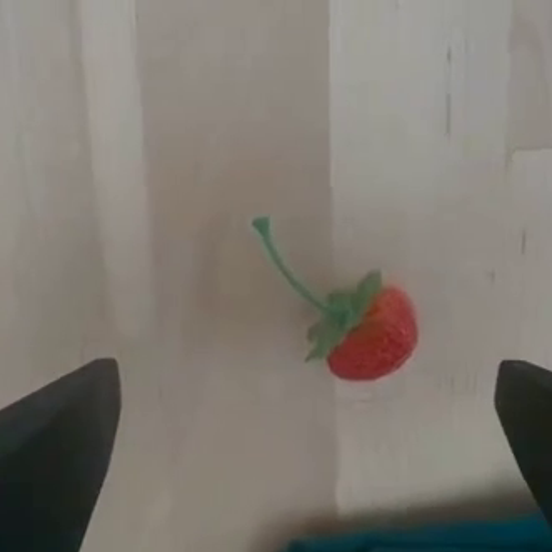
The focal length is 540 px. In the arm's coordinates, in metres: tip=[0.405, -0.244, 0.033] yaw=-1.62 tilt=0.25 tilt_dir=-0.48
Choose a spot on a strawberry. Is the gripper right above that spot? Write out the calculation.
Strawberry: pixel (372, 334)
Where the gripper would land: (267, 347)
Error right in the picture ~ 0.024 m
Error up in the picture ~ 0.006 m
Picture right, in the arm's axes = (cos(yaw), sin(yaw)) = (cos(-1.62), sin(-1.62)) = (-0.049, -0.999)
Picture up, in the arm's axes = (-sin(yaw), cos(yaw)) = (0.999, -0.049)
Move = error right * picture right + error up * picture up = 0.024 * (-0.049, -0.999) + 0.006 * (0.999, -0.049) = (0.005, -0.024) m
Goal = tip + move = (0.405, -0.244) + (0.005, -0.024) = (0.410, -0.268) m
Distance to move = sqrt(0.005**2 + (-0.024)**2) = 0.025 m
Lined up (within 0.02 m)? 0.025 >= 0.02, so no
